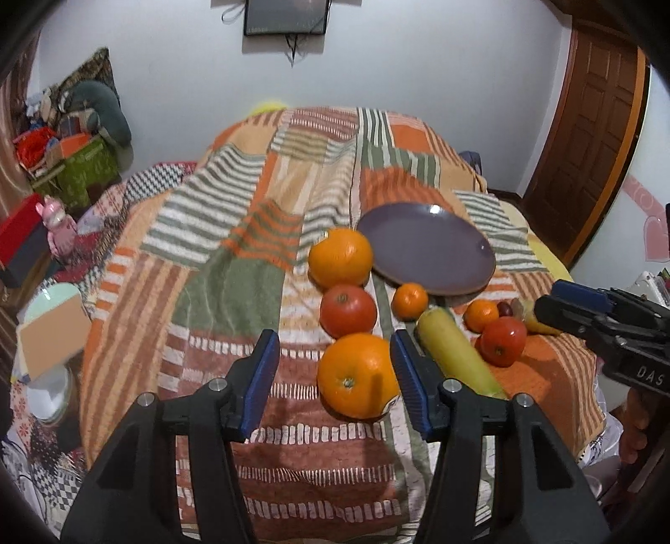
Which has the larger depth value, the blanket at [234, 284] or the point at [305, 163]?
point at [305, 163]
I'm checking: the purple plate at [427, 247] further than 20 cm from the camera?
Yep.
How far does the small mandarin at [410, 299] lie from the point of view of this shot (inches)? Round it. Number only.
9
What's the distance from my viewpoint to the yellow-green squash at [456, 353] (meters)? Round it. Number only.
0.18
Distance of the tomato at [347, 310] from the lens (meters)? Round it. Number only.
0.21
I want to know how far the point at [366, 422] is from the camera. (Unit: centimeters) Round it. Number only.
17
